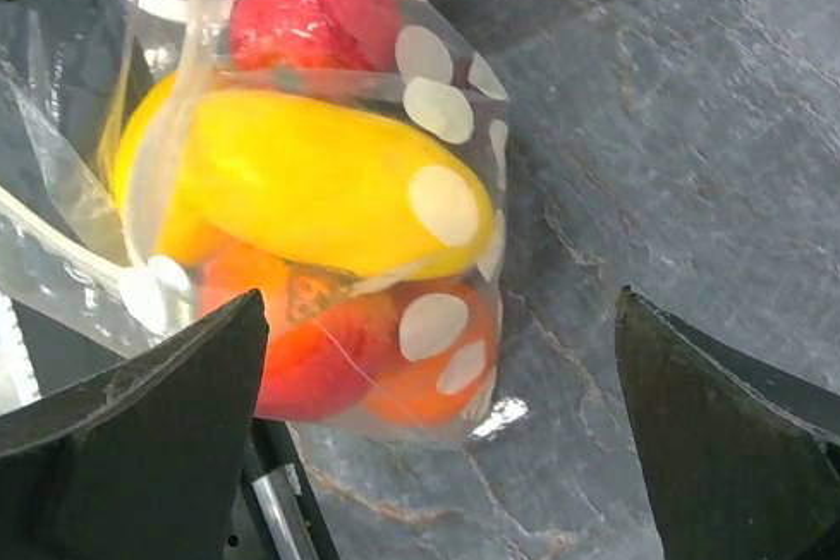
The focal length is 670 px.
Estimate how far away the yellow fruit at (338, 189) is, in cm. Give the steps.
Actual size ≈ 5.4 cm
Edges: (321, 265), (357, 110)
Size in pixels = √((357 - 321)² + (265 - 110)²) = 159 px
Distance from the camera = focal length × actual size / size in pixels = 670 × 5.4 / 159 = 22.8 cm
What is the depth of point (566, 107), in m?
0.357
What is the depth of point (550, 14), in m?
0.365
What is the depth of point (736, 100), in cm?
34.1
